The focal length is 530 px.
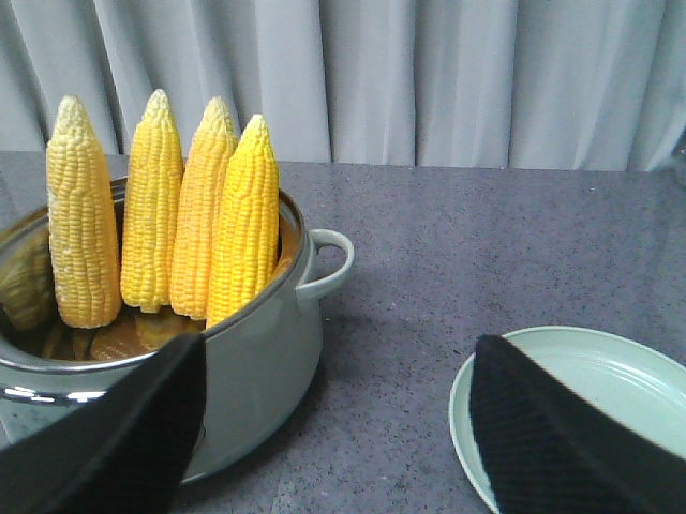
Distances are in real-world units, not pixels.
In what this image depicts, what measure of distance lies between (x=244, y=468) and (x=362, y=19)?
548 mm

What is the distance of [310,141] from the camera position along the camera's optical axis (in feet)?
2.570

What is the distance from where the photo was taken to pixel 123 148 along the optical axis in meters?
0.852

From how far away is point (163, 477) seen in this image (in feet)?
0.311

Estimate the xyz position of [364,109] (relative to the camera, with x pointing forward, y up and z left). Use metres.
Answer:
(0.755, 0.187, -0.031)

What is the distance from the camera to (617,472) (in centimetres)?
6.9

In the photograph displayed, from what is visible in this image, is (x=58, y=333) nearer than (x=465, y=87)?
Yes

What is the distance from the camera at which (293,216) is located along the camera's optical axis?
41.5 cm

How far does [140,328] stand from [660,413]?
15.97 inches

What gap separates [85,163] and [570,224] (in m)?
0.513

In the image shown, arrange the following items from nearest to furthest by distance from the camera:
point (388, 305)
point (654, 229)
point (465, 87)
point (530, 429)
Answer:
point (530, 429)
point (388, 305)
point (654, 229)
point (465, 87)

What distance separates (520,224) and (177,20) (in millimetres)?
522

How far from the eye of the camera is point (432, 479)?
0.374m

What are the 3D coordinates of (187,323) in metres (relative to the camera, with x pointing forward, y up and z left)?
(0.432, -0.067, 0.126)

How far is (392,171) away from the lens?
2.505 ft

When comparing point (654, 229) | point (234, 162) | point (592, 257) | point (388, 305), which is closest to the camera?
point (234, 162)

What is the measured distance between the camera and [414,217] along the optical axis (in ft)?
2.162

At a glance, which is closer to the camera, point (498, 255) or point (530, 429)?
point (530, 429)

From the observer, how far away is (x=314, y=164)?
792mm

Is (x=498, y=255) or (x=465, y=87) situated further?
(x=465, y=87)

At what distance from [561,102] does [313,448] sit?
54.9 centimetres

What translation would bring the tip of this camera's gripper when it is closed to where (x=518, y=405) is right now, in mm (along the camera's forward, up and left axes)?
(-24, 1, -31)

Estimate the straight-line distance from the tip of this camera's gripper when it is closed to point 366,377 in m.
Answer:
0.342

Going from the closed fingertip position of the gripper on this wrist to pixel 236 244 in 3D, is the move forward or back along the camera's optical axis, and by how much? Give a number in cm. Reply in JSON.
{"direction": "forward", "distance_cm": 26.7}

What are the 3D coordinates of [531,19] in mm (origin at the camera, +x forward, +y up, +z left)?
(648, 268, -227)

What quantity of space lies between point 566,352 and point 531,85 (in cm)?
39.8

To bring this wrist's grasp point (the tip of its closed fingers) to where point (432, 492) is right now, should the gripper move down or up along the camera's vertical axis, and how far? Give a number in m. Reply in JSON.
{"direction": "down", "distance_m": 0.141}
